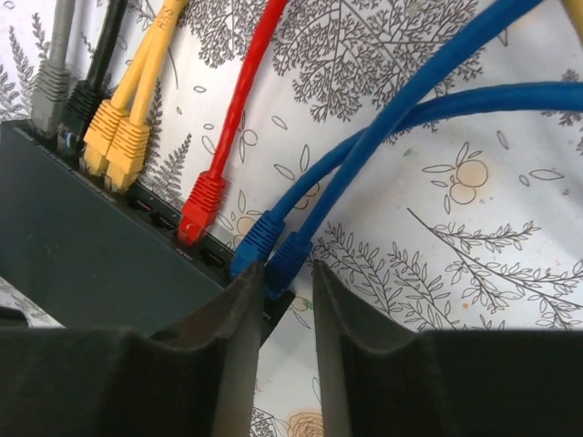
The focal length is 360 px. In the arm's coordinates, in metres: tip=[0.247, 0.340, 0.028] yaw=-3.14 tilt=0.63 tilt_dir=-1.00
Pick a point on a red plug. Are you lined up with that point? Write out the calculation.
Red plug: at (202, 205)
Where the gripper would land, going straight down: (288, 268)
Error right in the picture ≈ -0.038 m
Error up in the picture ≈ 0.024 m
Picture right, in the arm's axes = (cos(yaw), sin(yaw)) = (cos(-3.14), sin(-3.14)) = (-1.000, -0.002)
Picture up, in the arm's axes = (-sin(yaw), cos(yaw)) = (0.002, -1.000)
Move = error right × picture right + error up × picture up = -0.038 × (-1.000, -0.002) + 0.024 × (0.002, -1.000) = (0.038, -0.024) m
Goal = tip + move = (0.247, 0.340) + (0.038, -0.024) = (0.285, 0.316) m
Distance to move = √(0.038² + (-0.024)²) = 0.045 m
Lined up (within 0.02 m)? 0.045 ≥ 0.02, so no
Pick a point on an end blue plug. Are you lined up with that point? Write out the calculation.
End blue plug: at (291, 255)
Where the gripper would land, going straight down: (288, 268)
Error right in the picture ≈ 0.001 m
Error up in the picture ≈ 0.006 m
Picture right, in the arm's axes = (cos(yaw), sin(yaw)) = (cos(-3.14), sin(-3.14)) = (-1.000, -0.002)
Picture up, in the arm's axes = (-sin(yaw), cos(yaw)) = (0.002, -1.000)
Move = error right × picture right + error up × picture up = 0.001 × (-1.000, -0.002) + 0.006 × (0.002, -1.000) = (-0.001, -0.006) m
Goal = tip + move = (0.247, 0.340) + (-0.001, -0.006) = (0.246, 0.334) m
Distance to move = √((-0.001)² + (-0.006)²) = 0.006 m
Lined up (within 0.02 m)? 0.006 < 0.02, so yes
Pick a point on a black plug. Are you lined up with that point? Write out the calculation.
Black plug: at (86, 100)
Where the gripper would land, going straight down: (288, 268)
Error right in the picture ≈ -0.096 m
Error up in the picture ≈ 0.066 m
Picture right, in the arm's axes = (cos(yaw), sin(yaw)) = (cos(-3.14), sin(-3.14)) = (-1.000, -0.002)
Picture up, in the arm's axes = (-sin(yaw), cos(yaw)) = (0.002, -1.000)
Move = error right × picture right + error up × picture up = -0.096 × (-1.000, -0.002) + 0.066 × (0.002, -1.000) = (0.096, -0.066) m
Goal = tip + move = (0.247, 0.340) + (0.096, -0.066) = (0.343, 0.274) m
Distance to move = √(0.096² + (-0.066)²) = 0.116 m
Lined up (within 0.02 m)? 0.116 ≥ 0.02, so no
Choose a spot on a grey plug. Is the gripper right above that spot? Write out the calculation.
Grey plug: at (52, 86)
Where the gripper would land, going straight down: (288, 268)
Error right in the picture ≈ -0.118 m
Error up in the picture ≈ 0.072 m
Picture right, in the arm's axes = (cos(yaw), sin(yaw)) = (cos(-3.14), sin(-3.14)) = (-1.000, -0.002)
Picture up, in the arm's axes = (-sin(yaw), cos(yaw)) = (0.002, -1.000)
Move = error right × picture right + error up × picture up = -0.118 × (-1.000, -0.002) + 0.072 × (0.002, -1.000) = (0.118, -0.072) m
Goal = tip + move = (0.247, 0.340) + (0.118, -0.072) = (0.365, 0.268) m
Distance to move = √(0.118² + (-0.072)²) = 0.138 m
Lined up (within 0.02 m)? 0.138 ≥ 0.02, so no
